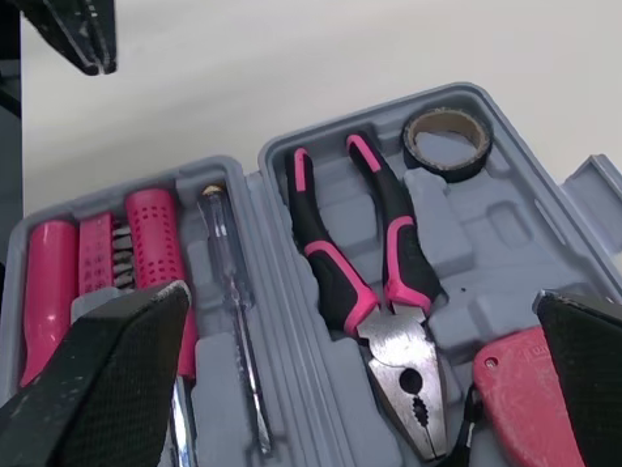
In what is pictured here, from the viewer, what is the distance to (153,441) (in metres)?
0.08

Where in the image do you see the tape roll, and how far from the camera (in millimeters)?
(447,143), 253 millimeters

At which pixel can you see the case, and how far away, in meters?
(519, 238), 0.213 meters

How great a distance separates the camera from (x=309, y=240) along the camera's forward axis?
0.23m

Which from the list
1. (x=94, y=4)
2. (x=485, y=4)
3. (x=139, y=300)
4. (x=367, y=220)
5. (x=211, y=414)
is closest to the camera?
(x=139, y=300)

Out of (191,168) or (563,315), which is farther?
(191,168)

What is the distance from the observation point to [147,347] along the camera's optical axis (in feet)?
0.26

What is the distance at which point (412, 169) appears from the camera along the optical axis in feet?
0.81

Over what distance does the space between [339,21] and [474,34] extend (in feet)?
0.29

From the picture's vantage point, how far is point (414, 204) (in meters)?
0.23

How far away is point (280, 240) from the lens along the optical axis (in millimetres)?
229

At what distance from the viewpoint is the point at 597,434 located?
3.04 inches

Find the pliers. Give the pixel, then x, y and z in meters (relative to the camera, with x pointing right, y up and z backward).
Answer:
(401, 351), at (0.034, -0.044, -0.187)

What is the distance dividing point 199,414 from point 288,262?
2.81 inches

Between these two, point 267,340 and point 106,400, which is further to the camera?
point 267,340

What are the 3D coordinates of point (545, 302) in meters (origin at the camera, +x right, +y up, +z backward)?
(0.045, -0.013, -0.095)

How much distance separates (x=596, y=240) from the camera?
0.20 metres

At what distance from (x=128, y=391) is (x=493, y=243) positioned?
0.582 feet

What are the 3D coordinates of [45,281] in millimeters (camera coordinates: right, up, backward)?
(-124, -23, -240)

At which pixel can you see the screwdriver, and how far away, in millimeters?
(234,313), 216 millimeters

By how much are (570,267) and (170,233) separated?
177 mm
